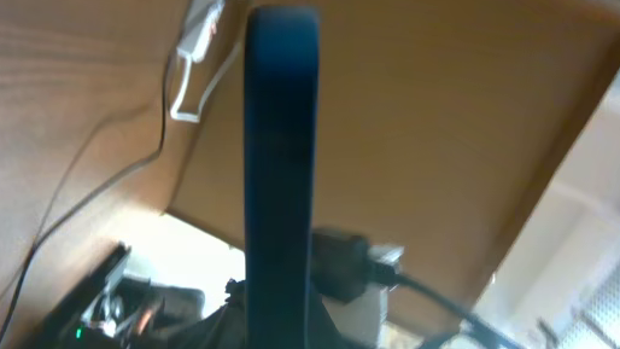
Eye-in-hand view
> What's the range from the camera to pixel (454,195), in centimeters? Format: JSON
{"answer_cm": 93.0}
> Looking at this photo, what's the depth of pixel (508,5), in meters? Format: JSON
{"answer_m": 0.853}
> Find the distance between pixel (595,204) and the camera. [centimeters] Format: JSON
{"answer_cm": 220.5}
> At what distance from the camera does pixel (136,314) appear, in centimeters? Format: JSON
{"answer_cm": 59.9}
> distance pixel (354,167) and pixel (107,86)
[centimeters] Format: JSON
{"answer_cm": 64.7}
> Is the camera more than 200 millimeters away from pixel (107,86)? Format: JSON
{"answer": true}
